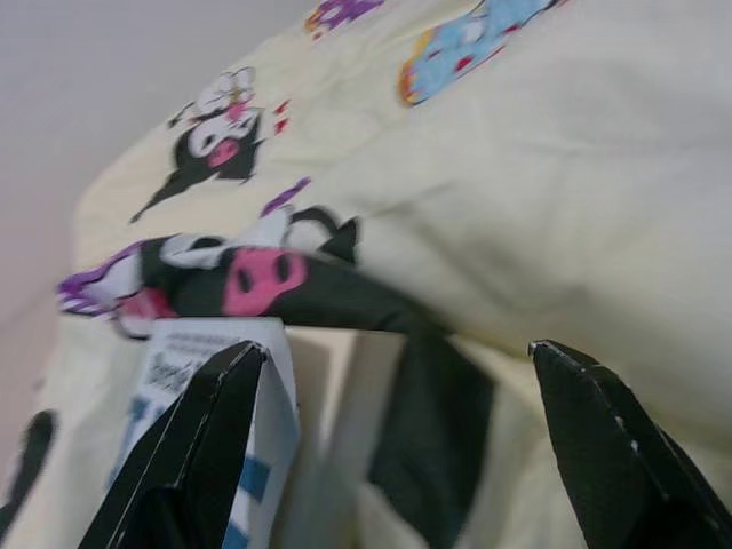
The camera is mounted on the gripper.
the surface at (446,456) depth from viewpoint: 0.123 metres
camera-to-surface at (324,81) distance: 0.586 metres
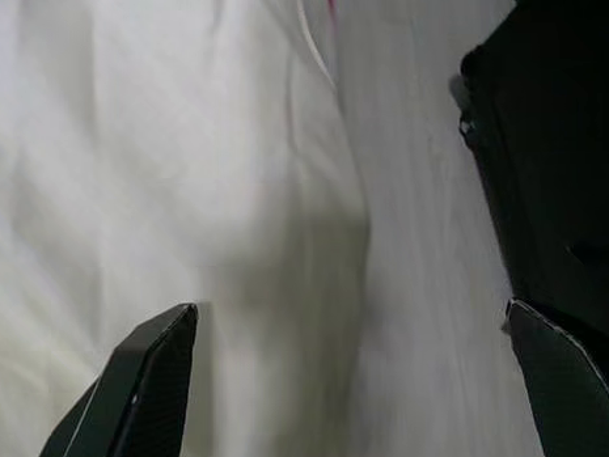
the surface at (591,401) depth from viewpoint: 0.079 metres
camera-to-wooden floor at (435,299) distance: 0.635 metres
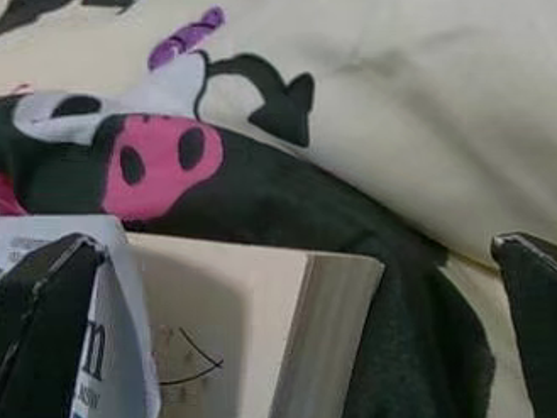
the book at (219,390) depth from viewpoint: 0.135 metres
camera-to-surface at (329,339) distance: 0.140 metres
